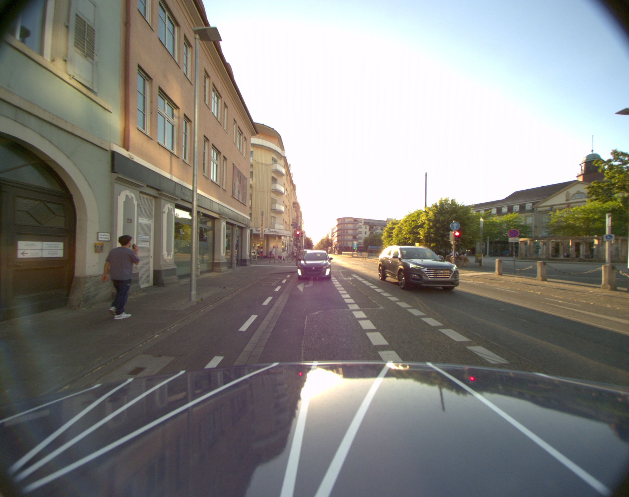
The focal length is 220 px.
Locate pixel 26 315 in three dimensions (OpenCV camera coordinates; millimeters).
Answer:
(-5563, 1233, 4250)

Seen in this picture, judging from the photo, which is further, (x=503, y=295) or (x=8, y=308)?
(x=503, y=295)

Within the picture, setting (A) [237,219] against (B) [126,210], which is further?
(A) [237,219]

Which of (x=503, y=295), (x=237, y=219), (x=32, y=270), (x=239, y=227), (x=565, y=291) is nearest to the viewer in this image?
(x=32, y=270)

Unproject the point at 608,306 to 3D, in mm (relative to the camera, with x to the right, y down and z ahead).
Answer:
(9608, 1807, 7259)

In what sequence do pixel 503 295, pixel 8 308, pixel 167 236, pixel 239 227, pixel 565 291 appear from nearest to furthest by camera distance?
pixel 8 308, pixel 167 236, pixel 503 295, pixel 565 291, pixel 239 227

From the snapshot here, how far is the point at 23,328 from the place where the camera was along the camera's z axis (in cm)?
407

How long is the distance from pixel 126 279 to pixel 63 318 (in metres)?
1.86

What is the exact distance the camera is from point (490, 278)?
13.8 meters

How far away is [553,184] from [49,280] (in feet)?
397

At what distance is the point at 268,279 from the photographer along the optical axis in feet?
38.1

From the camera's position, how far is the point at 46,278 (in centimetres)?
459

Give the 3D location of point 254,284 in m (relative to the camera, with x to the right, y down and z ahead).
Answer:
(-2.76, 1.48, 9.92)

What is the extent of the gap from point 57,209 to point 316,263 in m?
9.07

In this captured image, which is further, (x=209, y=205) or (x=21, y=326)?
(x=209, y=205)

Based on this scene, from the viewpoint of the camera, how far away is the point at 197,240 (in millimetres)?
10247

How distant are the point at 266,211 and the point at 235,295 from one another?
2793 centimetres

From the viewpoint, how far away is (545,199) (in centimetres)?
7499

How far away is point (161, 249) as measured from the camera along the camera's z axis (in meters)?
7.52

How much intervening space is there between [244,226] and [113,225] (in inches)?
442

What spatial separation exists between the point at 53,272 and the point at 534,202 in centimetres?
11372

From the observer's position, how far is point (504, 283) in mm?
11839

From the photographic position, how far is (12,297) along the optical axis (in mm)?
4076
